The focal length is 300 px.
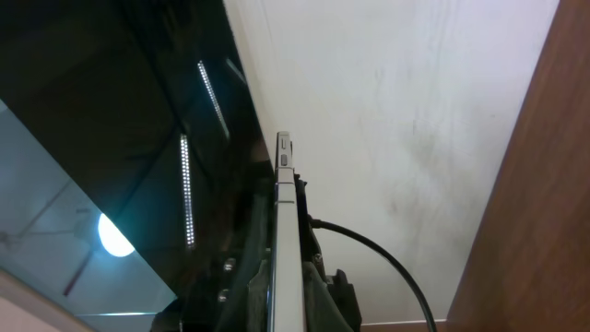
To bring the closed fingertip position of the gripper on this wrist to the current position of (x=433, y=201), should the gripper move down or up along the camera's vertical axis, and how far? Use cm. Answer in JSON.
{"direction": "down", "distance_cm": 3.4}

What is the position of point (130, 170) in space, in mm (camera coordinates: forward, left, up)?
(582, 317, -10)

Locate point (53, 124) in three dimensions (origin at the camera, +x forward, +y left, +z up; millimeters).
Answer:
(521, 421, 70)

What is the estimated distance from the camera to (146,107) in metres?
0.486

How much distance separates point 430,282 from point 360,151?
47.2 cm

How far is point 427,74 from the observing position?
407 mm

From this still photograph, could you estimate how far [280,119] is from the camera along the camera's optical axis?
1.551 feet

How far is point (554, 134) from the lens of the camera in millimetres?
369

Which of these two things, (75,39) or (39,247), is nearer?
(75,39)

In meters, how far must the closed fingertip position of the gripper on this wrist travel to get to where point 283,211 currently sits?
0.022

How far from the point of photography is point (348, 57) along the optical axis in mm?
401

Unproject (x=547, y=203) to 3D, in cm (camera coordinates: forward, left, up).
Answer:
(39.5, -34.0, -5.1)

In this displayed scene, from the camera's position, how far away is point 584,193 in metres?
0.335

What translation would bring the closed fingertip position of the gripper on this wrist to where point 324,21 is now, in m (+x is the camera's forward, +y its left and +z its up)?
(0.279, -0.040, 0.215)

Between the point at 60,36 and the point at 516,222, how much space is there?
2.413 feet

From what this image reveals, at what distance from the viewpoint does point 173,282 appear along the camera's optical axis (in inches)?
34.49

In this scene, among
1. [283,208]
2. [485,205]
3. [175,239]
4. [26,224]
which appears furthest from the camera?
[26,224]

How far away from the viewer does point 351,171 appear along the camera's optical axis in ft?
1.748

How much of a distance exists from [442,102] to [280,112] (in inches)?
9.43

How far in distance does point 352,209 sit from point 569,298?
32.8 cm

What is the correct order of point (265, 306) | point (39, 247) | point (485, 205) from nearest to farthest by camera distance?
1. point (265, 306)
2. point (485, 205)
3. point (39, 247)

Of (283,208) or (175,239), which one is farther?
(175,239)

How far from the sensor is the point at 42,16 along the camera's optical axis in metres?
0.400

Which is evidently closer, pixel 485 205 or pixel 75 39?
pixel 75 39

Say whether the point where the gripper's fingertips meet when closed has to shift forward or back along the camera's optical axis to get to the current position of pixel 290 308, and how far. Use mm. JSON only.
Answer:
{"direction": "back", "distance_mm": 28}

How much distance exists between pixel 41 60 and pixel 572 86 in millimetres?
701

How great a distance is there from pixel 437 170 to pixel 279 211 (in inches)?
18.99
